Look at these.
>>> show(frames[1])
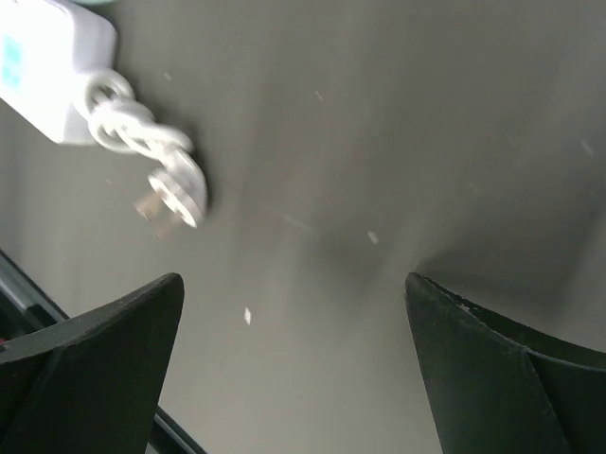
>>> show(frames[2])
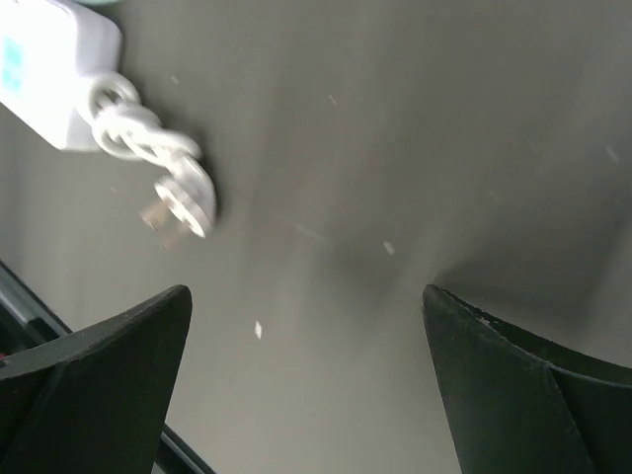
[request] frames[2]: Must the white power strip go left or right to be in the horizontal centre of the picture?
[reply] right
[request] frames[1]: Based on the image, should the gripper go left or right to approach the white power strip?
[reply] left
